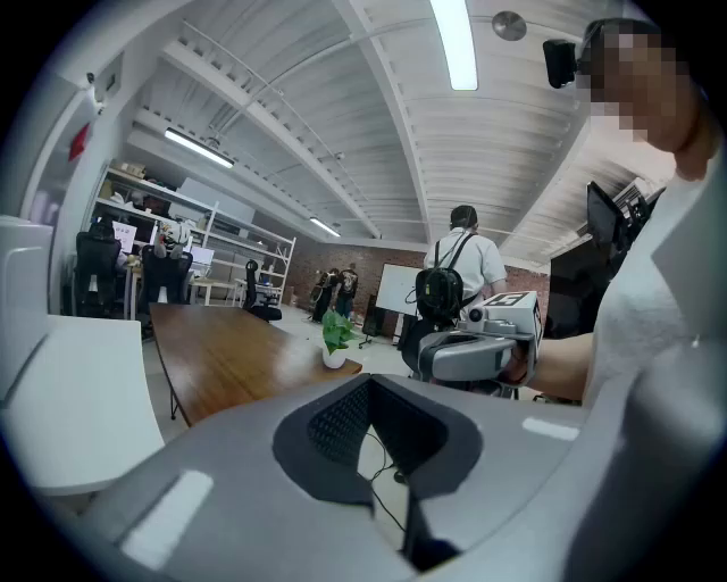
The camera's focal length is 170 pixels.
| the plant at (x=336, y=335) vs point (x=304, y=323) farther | point (x=304, y=323) |
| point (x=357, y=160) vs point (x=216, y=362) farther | point (x=357, y=160) |
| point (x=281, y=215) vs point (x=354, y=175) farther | point (x=281, y=215) |
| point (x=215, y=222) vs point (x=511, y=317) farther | point (x=215, y=222) |
